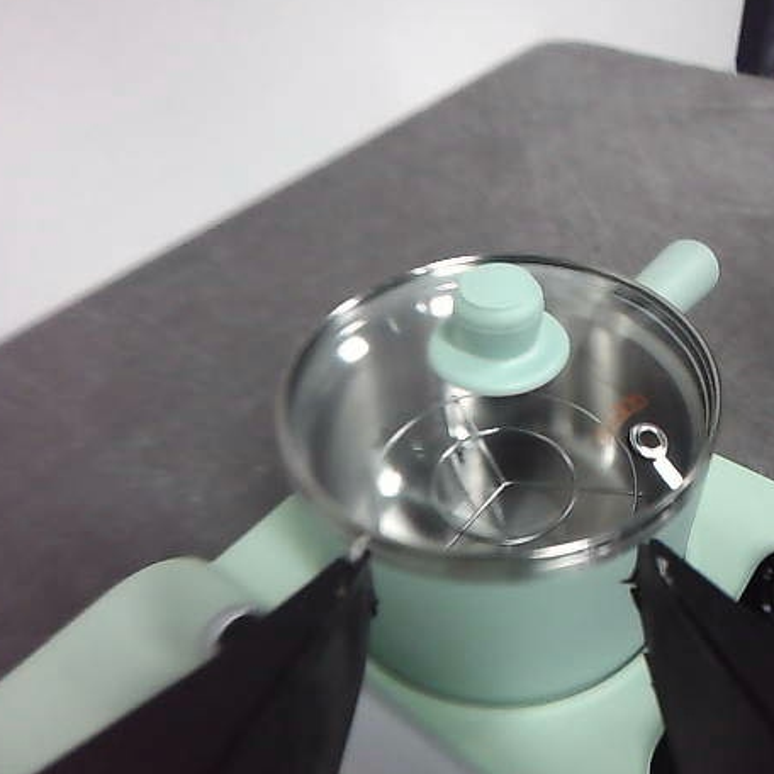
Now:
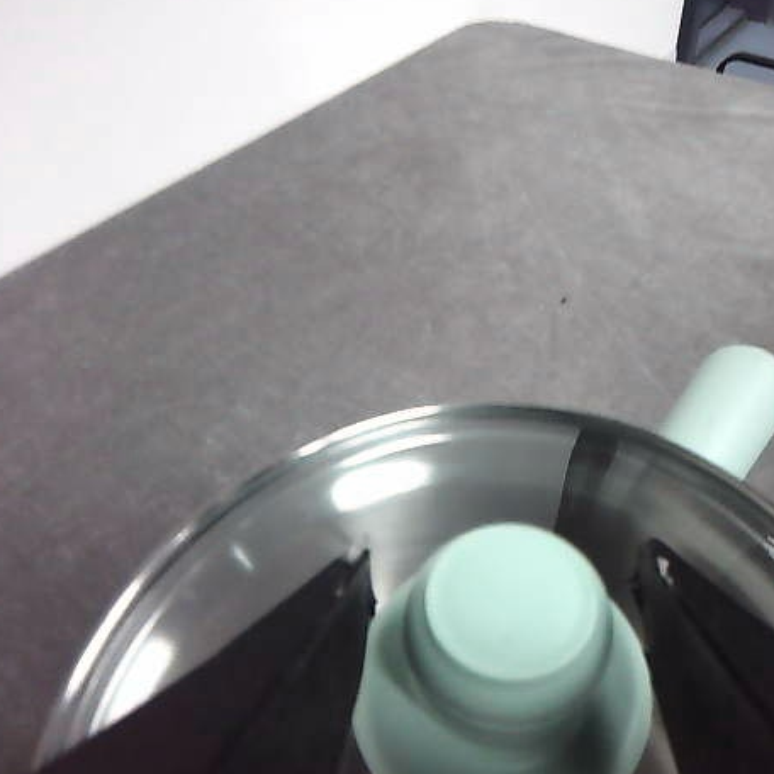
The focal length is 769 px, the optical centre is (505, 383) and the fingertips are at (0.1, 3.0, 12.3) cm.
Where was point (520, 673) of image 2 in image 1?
[497, 307]
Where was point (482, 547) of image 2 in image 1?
[487, 270]
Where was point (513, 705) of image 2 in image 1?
[493, 319]
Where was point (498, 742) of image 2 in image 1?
[488, 355]
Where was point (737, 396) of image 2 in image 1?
[680, 266]
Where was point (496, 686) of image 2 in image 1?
[486, 310]
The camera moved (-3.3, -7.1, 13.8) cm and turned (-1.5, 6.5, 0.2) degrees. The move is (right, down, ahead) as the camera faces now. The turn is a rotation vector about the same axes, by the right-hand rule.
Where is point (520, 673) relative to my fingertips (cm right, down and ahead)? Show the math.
Same point in image 1: (497, 307)
Lens distortion: small
Without the rotation = (497, 307) rotated by (1.5, -6.5, -0.2) degrees = (409, 286)
Parallax in y = 286 - 673 = -387 px
Pixels from centre = 286 - 383 = -97 px
Depth = (focal length × move down - pixels from centre × move ahead) / parallax = (769 × (-7.1) - (-97) × 13.8) / (-387) = (-5459.9 - (-1338.6)) / (-387) = -4121.3 / (-387) = 10.6 cm
Right of the camera = (x - centre x) × depth / focal length = (520 - 505) × 10.6 / 769 = 0.2 cm
Down from the camera = (y - centre y) × depth / focal length = (673 - 383) × 10.6 / 769 = 4.0 cm
From the fingertips = (right, down, depth) - fingertips = (0.2, 4.0, 10.6) - (0.1, 3.0, 12.3) = (0.1, 1.0, -1.7) cm
Between the fingers? yes
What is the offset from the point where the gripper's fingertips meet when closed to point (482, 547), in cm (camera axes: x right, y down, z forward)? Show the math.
Same point in image 1: (487, 270)
Lens distortion: small
Without the rotation = (487, 270) rotated by (1.5, -6.5, -0.2) degrees = (398, 248)
Parallax in y = 248 - 547 = -299 px
Pixels from centre = 248 - 383 = -135 px
Depth = (focal length × move down - pixels from centre × move ahead) / parallax = (769 × (-7.1) - (-135) × 13.8) / (-299) = (-5459.9 - (-1863)) / (-299) = -3596.9 / (-299) = 12.0 cm
Right of the camera = (x - centre x) × depth / focal length = (482 - 505) × 12.0 / 769 = -0.4 cm
Down from the camera = (y - centre y) × depth / focal length = (547 - 383) × 12.0 / 769 = 2.6 cm
From the fingertips = (right, down, depth) - fingertips = (-0.4, 2.6, 12.0) - (0.1, 3.0, 12.3) = (-0.5, -0.4, -0.3) cm
Between the fingers? yes
